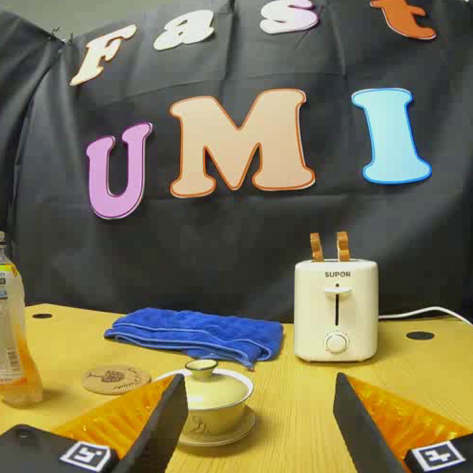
1. Camera-to-round coaster near (113, 380) range in inches?
13.3
2. Camera-to-teacup lid near (215, 389) range in inches?
8.8
3. Camera-to-white toaster near (334, 284) range in inches?
17.4
4. teleop here, will the white toaster near (334, 284) fit between the pads at 2.9 inches open?
No.
